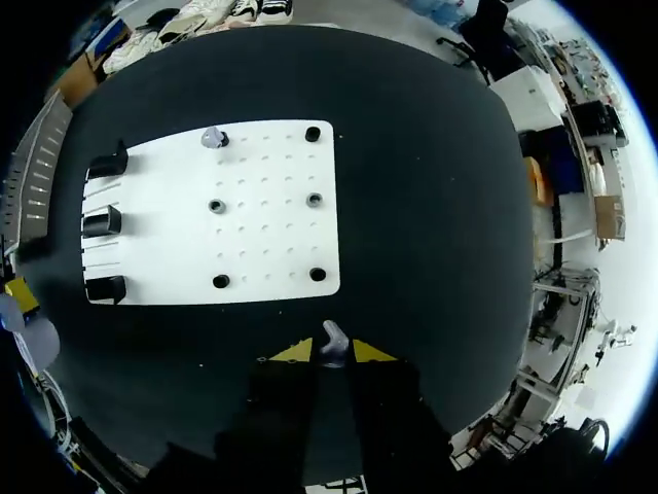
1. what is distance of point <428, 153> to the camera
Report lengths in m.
approximately 0.208 m
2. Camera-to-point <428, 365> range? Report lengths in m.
approximately 0.231 m
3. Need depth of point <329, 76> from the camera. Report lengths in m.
approximately 0.176 m
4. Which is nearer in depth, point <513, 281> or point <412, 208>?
point <412, 208>
